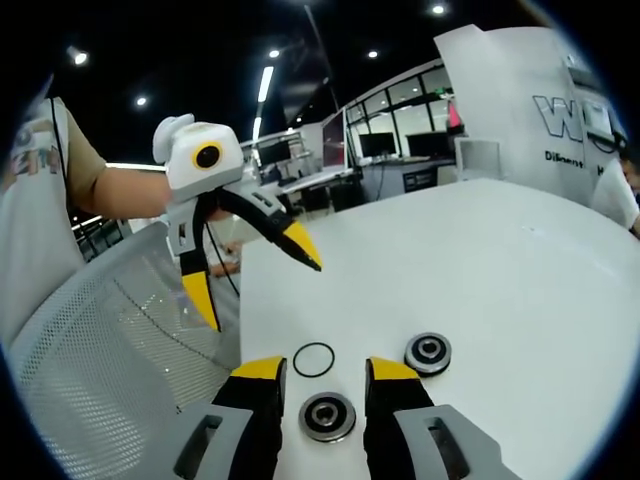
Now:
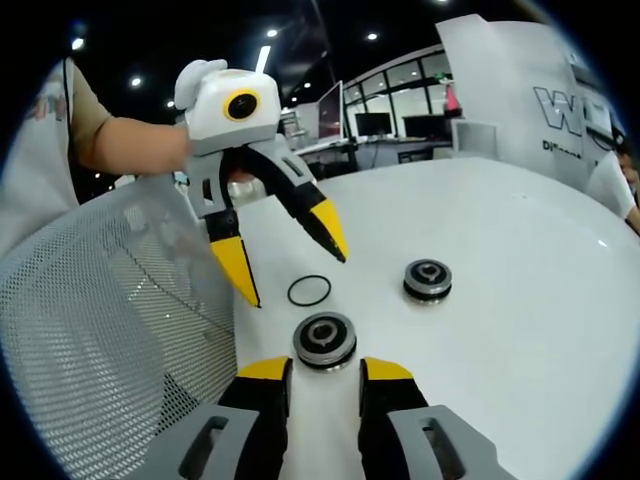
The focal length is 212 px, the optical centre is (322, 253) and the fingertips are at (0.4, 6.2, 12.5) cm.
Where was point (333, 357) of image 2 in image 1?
[335, 435]
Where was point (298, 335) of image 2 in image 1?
[303, 413]
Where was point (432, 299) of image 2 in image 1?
[430, 375]
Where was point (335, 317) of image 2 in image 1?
[336, 398]
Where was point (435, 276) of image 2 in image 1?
[435, 354]
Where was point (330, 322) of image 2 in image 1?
[332, 404]
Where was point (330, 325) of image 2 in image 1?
[332, 407]
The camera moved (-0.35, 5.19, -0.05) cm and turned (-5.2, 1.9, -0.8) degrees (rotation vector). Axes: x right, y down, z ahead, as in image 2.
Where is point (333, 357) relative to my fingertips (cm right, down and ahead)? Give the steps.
Match in image 1: (335, 435)
Lens distortion: too large to triangulate
Depth by eye ≈ 11.5 cm
Right of the camera ≈ 0.7 cm
Down from the camera ≈ 6.1 cm
Offset = (right, down, depth) - fingertips = (0.7, 6.1, 11.5) - (0.4, 6.2, 12.5) = (0.3, -0.1, -1.0) cm
Would closing now pinch that exact spot? yes
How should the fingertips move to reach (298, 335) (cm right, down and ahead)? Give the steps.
Match in image 1: (303, 413)
Lens distortion: too large to triangulate
Depth by eye ≈ 13.3 cm
Right of the camera ≈ -1.6 cm
Down from the camera ≈ 5.4 cm
Offset = (right, down, depth) - fingertips = (-1.6, 5.4, 13.3) - (0.4, 6.2, 12.5) = (-2.0, -0.8, 0.8) cm
Would closing now pinch that exact spot? maybe
